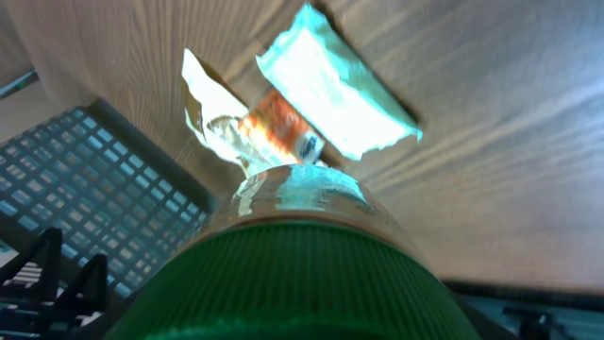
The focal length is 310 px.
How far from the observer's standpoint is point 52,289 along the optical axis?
1.006ft

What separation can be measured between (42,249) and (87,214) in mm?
215

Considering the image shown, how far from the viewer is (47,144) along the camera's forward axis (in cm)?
52.2

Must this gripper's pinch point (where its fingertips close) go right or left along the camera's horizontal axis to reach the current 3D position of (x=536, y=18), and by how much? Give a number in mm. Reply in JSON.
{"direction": "right", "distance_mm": 119}

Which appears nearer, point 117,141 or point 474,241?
point 474,241

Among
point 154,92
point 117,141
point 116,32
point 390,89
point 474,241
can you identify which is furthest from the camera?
point 117,141

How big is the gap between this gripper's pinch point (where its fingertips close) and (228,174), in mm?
443

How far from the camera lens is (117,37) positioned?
38.5 centimetres

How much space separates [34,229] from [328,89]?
1.763 feet

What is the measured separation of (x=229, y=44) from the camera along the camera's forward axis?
0.937 ft

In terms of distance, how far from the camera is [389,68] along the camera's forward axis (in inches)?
8.52

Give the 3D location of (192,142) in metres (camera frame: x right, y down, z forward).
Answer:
(-0.174, -0.044, 0.501)

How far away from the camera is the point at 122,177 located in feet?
1.865

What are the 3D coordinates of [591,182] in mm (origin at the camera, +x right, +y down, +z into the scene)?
(191, 9, 198)

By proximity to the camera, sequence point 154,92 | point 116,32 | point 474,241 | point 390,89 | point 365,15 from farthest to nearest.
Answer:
1. point 154,92
2. point 116,32
3. point 474,241
4. point 390,89
5. point 365,15

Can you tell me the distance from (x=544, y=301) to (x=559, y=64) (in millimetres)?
272

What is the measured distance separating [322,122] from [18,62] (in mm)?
886

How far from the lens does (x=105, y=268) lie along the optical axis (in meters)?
0.427

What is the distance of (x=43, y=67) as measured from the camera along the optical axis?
25.27 inches

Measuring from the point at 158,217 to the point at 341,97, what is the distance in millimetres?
488

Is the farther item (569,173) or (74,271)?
(74,271)

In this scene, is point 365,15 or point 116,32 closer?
point 365,15

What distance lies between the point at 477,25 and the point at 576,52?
0.049 meters

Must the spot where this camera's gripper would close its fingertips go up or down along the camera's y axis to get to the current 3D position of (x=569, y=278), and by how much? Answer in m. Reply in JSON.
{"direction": "down", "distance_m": 0.063}

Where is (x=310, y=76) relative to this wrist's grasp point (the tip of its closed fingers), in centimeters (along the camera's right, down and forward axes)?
(0.8, -10.4, 13.3)

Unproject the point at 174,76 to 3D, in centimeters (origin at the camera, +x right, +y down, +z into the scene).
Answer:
(-15.7, -11.6, 38.1)

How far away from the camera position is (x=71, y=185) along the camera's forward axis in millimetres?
524
